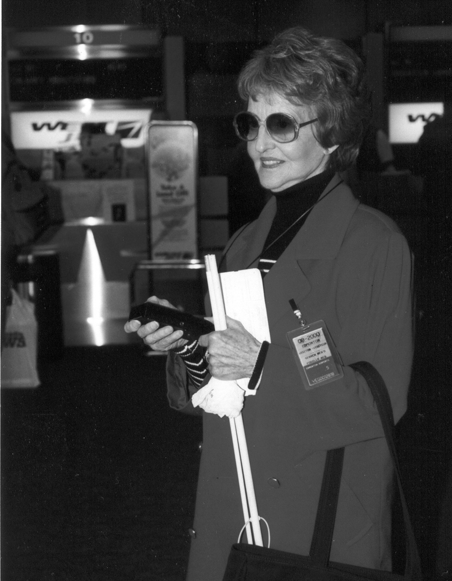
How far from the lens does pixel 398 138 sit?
117 inches

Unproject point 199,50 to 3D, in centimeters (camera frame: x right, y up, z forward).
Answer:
(-9, 80, 237)

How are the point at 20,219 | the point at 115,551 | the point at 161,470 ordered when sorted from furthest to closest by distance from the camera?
the point at 20,219
the point at 161,470
the point at 115,551

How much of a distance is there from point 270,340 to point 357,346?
0.17 metres

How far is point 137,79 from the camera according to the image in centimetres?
628

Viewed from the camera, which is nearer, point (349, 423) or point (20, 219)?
point (349, 423)

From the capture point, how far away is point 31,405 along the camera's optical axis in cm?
347

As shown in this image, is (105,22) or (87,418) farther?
(87,418)

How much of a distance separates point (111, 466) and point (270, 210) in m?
1.95

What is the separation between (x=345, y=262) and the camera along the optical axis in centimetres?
135

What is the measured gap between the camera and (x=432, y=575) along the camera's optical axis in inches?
100.0

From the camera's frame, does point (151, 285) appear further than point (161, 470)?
Yes

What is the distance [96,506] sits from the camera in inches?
117

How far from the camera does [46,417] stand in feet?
7.78

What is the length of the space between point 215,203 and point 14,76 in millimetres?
2107

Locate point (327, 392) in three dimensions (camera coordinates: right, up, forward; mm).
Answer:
(180, -182, 1267)

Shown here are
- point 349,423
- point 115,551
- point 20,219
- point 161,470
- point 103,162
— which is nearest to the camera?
point 349,423

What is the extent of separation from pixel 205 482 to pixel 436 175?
5.00 ft

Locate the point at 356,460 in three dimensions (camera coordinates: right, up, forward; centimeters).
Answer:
(25, -32, 135)

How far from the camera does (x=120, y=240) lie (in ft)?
19.7

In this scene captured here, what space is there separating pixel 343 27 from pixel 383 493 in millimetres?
1464

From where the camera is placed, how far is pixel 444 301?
2.80m

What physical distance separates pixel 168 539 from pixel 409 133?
1.85 metres
